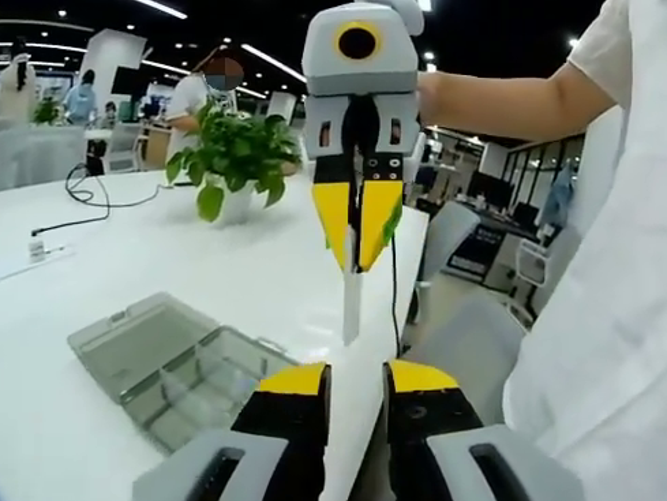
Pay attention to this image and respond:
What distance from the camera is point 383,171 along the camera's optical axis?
14.9 cm

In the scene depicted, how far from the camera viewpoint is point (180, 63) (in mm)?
4039

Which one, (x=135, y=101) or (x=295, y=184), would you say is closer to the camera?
(x=295, y=184)

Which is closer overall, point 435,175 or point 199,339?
point 199,339

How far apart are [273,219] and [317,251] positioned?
24.1 cm

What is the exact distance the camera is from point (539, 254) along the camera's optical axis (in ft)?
6.406

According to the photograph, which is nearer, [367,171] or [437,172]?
[367,171]

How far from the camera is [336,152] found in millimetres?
162

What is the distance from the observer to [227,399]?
258 mm

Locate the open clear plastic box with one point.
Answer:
(171, 367)

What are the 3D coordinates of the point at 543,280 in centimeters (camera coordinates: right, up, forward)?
(174.9, -27.7, 193.7)

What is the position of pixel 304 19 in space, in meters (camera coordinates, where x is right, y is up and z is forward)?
(-0.515, 3.496, 3.342)

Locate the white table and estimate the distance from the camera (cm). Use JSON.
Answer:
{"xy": [253, 268], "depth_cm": 55.0}

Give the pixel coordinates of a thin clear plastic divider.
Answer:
(352, 305)

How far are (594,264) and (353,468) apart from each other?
0.865 feet

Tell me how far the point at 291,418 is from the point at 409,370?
0.047 meters

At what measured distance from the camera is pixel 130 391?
18.2 centimetres

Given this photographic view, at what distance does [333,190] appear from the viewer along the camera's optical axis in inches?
5.91

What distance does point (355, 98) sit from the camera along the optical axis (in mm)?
184

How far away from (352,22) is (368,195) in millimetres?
108
